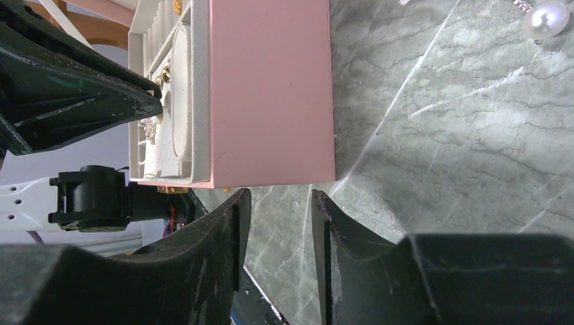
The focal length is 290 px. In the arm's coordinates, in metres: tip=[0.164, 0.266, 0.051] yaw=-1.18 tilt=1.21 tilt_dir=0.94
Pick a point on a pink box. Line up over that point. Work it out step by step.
Pink box: pixel (271, 89)
Spot straight below the gripper: (344, 195)
Gap right in the image ≈ -0.004 m
Gap up in the image ≈ 0.056 m
Image right, in the arm's axes = (cos(yaw), sin(yaw)) = (cos(-1.18), sin(-1.18)) = (0.381, -0.925)
Image up, in the arm's axes = (-sin(yaw), cos(yaw)) = (0.925, 0.381)
Move = gap right × image right + gap up × image up = -0.004 × (0.381, -0.925) + 0.056 × (0.925, 0.381) = (0.050, 0.025) m
Target = tip + move = (0.164, 0.266) + (0.050, 0.025) = (0.214, 0.291) m
Distance to move = √(0.050² + 0.025²) = 0.056 m
Lined up already (within 0.02 m)? 0.056 ≥ 0.02, so no
